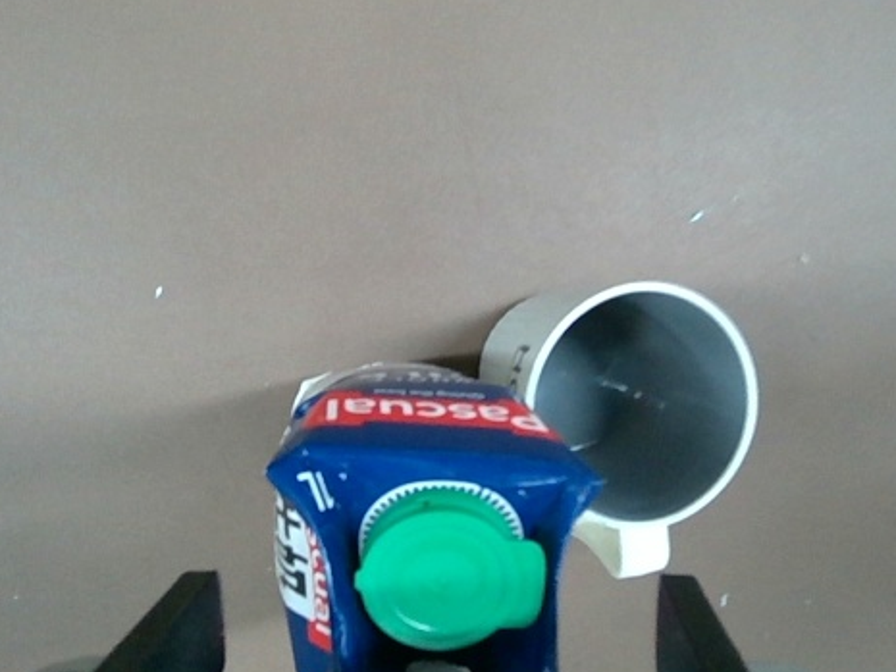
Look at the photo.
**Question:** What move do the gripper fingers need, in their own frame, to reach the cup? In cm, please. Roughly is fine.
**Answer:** right by 8, up by 2, forward by 16

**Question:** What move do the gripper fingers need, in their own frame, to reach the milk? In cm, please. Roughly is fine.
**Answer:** right by 0, up by 4, back by 4

